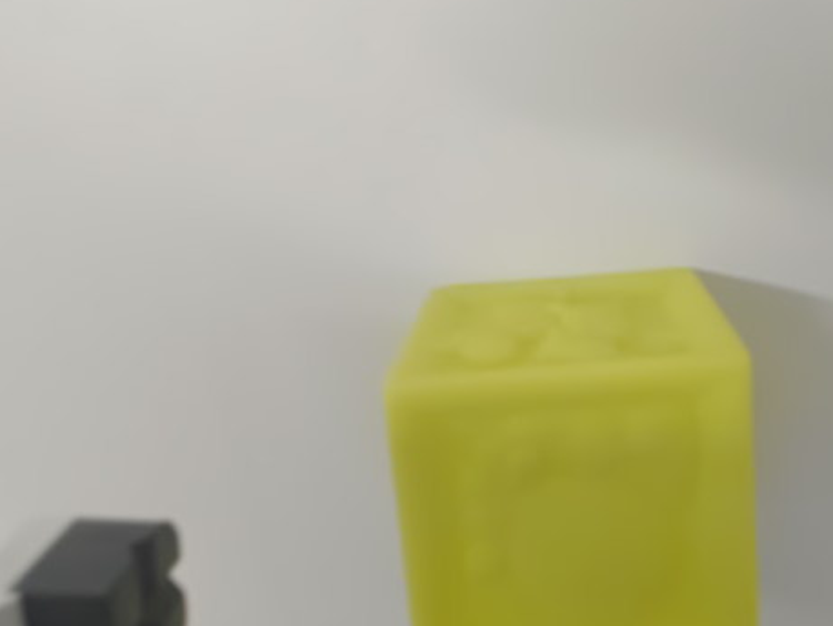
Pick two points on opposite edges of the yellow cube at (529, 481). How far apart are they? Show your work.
True span ≈ 5.3 cm
Opposite edges: (397, 488), (751, 471)
Span in pixels = sqrt((751 - 397)^2 + (488 - 471)^2) = 354 px
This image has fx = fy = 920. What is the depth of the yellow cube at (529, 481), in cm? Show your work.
Distance from the camera = focal length * true span / span in pixels = 920 * 5.3 / 354 = 13.8 cm
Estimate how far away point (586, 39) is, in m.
0.169
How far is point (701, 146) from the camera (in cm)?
17.5
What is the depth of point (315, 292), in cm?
18.3
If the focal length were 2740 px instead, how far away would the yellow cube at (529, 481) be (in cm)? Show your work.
Distance from the camera = focal length * true span / span in pixels = 2740 * 5.3 / 354 = 41.0 cm
